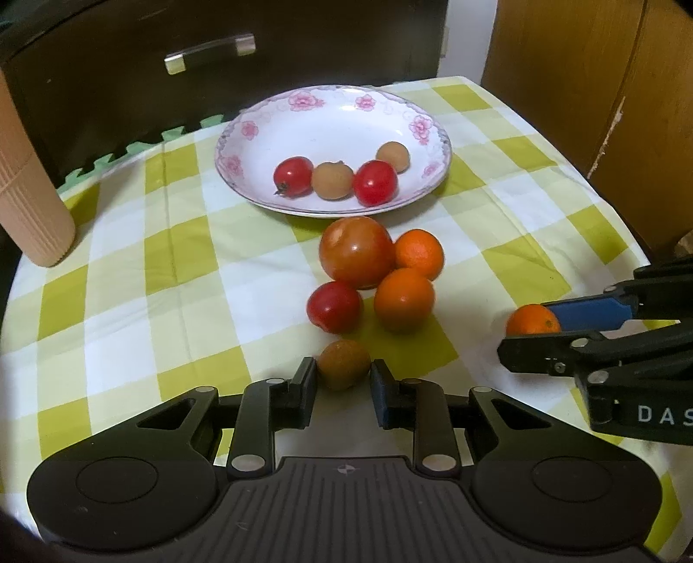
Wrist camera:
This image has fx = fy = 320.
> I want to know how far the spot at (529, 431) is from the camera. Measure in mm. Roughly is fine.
65 mm
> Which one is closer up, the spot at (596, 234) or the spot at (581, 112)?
the spot at (596, 234)
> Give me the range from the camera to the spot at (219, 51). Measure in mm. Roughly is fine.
234 mm
